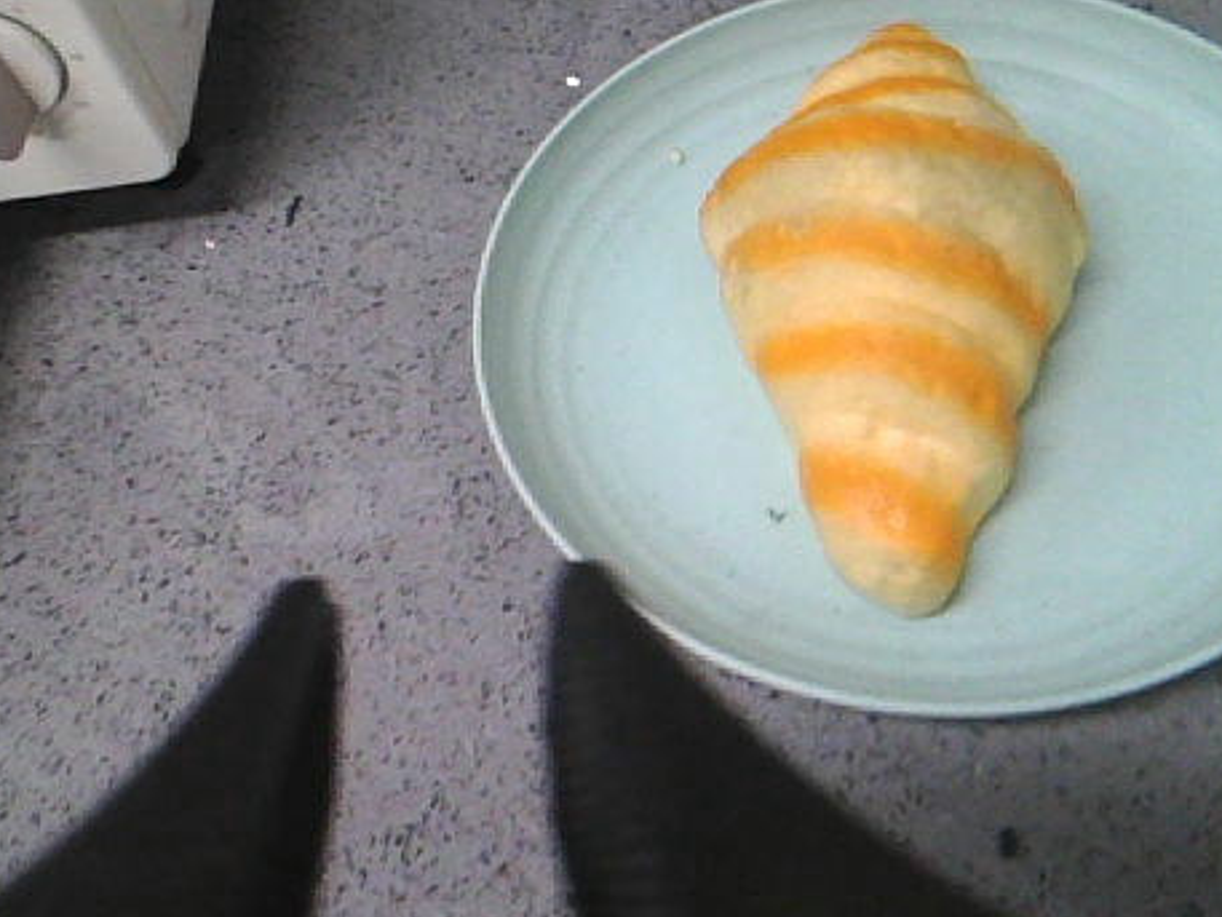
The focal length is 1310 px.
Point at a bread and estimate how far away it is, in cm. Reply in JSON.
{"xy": [894, 239], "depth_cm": 28.4}
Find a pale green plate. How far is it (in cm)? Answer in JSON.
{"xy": [1137, 546], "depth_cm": 27.8}
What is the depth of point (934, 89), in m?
0.313
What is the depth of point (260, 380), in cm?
36.4
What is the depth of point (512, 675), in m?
0.298
